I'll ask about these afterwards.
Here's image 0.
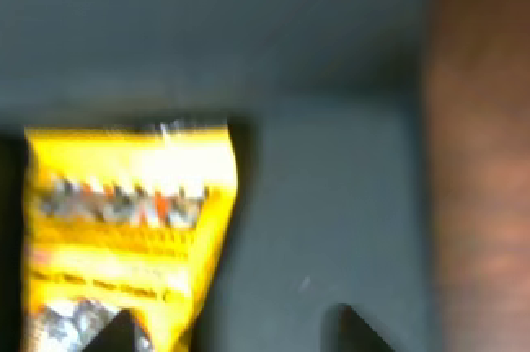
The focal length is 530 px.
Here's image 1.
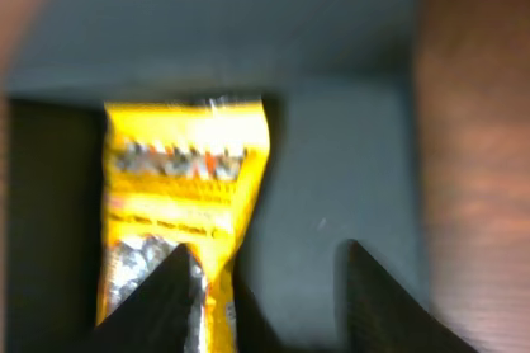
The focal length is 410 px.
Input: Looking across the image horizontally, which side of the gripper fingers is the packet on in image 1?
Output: left
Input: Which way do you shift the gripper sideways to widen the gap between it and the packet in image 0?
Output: right
